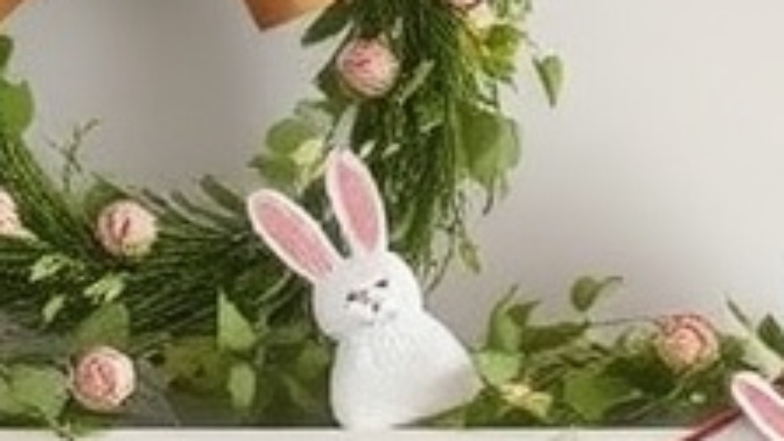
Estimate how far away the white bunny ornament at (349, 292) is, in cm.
262.5
